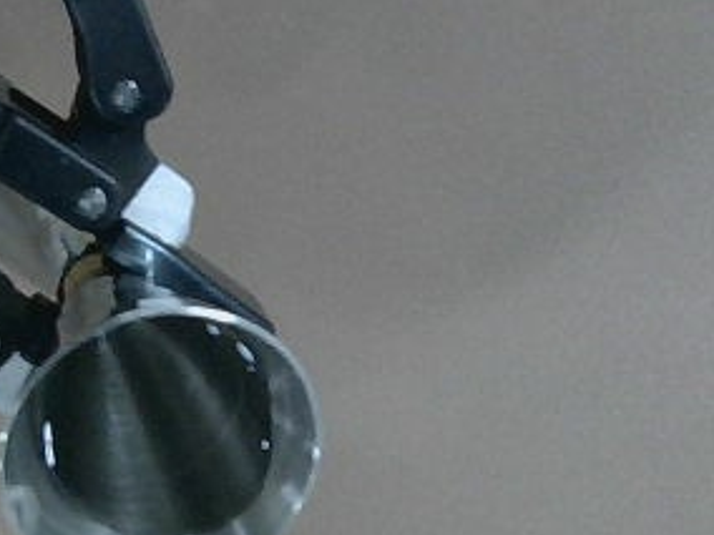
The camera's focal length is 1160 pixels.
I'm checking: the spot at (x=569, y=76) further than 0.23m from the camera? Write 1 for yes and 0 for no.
1
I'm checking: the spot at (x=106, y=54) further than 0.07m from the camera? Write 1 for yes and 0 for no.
1
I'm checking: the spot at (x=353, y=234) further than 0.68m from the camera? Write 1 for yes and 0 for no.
0
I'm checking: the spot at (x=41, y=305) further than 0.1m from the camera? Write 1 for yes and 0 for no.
1
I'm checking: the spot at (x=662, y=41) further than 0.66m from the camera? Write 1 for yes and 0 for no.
0
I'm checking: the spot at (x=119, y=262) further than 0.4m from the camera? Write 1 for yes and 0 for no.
0
